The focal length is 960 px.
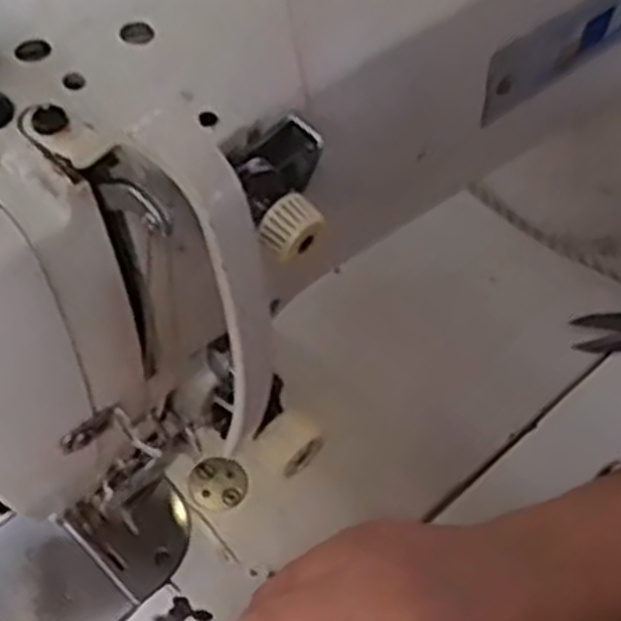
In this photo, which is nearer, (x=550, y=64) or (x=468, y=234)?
(x=550, y=64)

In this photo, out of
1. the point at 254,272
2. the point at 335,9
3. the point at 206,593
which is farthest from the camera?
the point at 206,593

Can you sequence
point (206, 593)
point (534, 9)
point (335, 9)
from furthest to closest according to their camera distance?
1. point (206, 593)
2. point (534, 9)
3. point (335, 9)

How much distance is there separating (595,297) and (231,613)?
235mm

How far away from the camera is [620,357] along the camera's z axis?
0.451 meters

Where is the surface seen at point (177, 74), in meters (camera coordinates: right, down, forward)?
(-0.030, -0.051, 0.220)

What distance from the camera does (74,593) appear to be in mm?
368

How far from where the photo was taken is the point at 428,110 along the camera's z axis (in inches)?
10.27

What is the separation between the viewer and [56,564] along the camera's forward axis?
37.4 centimetres

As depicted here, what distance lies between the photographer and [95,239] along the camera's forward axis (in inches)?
8.15

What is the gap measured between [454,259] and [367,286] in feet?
0.164

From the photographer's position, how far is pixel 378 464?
40.7 cm

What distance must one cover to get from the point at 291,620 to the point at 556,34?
0.196 metres

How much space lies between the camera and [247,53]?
22.3 centimetres

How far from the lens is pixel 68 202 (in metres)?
0.199

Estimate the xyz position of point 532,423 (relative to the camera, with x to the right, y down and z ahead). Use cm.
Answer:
(9.9, 5.1, 43.0)

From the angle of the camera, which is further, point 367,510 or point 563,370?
point 563,370

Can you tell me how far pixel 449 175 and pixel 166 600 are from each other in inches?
7.90

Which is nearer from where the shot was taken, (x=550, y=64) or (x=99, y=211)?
(x=99, y=211)

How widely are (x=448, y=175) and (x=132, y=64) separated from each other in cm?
10.0

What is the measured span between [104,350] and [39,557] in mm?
182

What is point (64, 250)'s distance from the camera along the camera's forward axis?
202 mm

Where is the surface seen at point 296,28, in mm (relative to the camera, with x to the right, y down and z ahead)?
(-3, -63, 227)
